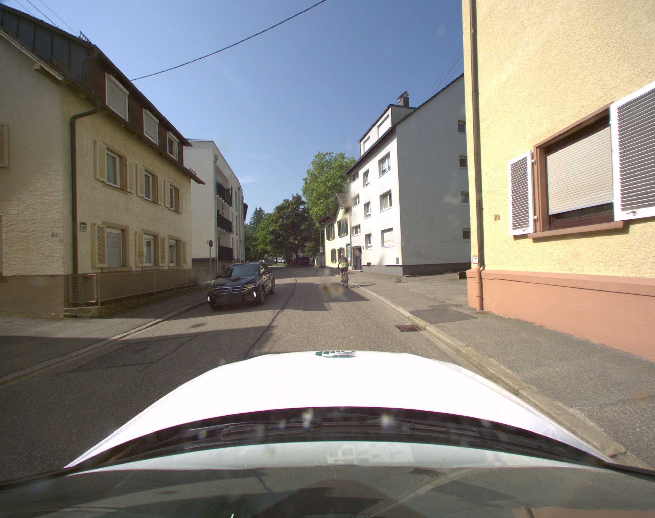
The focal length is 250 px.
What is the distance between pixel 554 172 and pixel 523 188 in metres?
0.49

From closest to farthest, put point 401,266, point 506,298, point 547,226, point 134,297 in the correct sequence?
point 547,226 → point 506,298 → point 134,297 → point 401,266

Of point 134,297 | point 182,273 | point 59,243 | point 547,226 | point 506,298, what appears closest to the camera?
point 547,226

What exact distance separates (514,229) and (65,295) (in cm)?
1176

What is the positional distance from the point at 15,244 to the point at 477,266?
12.9 m

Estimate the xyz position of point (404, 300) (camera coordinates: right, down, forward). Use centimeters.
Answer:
(241, 142, 817)

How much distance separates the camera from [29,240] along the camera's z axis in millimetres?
7139

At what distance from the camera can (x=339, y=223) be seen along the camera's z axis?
95.2 ft

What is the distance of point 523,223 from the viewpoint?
4707 millimetres

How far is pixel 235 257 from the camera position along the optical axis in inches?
1090

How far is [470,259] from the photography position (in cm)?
654

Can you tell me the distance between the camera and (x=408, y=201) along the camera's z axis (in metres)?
17.3

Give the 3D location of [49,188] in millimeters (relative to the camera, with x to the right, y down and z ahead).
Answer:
(-8233, -1974, 7145)

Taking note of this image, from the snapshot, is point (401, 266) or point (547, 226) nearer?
point (547, 226)

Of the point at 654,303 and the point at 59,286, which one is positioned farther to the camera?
the point at 59,286

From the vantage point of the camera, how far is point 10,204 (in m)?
7.16

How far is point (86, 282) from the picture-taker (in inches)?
294

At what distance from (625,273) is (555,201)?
5.28 ft

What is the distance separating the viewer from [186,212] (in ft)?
48.0

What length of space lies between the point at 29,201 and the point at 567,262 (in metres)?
13.2

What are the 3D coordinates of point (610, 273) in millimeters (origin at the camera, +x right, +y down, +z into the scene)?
(3818, 221, 3363)

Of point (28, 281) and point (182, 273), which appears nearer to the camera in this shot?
point (28, 281)

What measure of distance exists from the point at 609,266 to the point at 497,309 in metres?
2.35
